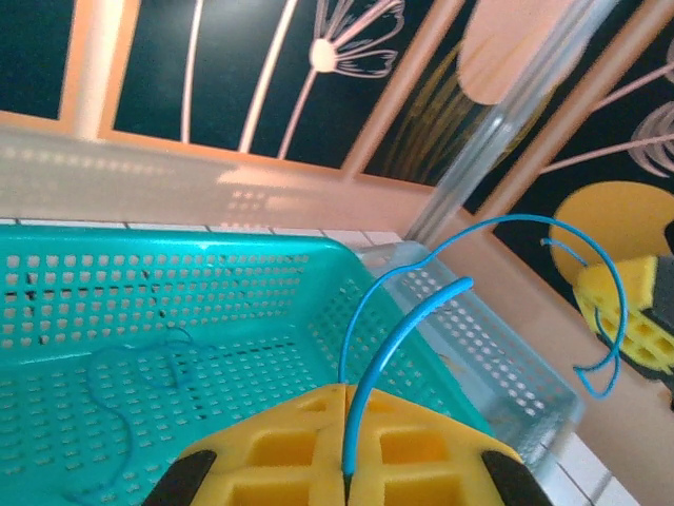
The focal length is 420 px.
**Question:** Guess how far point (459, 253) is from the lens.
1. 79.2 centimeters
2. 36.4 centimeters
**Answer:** 1

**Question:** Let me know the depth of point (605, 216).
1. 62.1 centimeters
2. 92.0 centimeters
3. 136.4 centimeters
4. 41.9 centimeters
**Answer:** 1

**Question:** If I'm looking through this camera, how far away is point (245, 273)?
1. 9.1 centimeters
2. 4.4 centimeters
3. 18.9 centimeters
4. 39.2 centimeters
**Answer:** 4

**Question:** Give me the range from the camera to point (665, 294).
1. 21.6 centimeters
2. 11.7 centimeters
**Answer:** 1

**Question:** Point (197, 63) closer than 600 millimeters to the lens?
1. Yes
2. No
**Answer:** 1

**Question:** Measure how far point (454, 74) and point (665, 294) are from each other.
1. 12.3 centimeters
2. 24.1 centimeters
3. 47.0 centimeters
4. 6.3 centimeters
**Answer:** 3

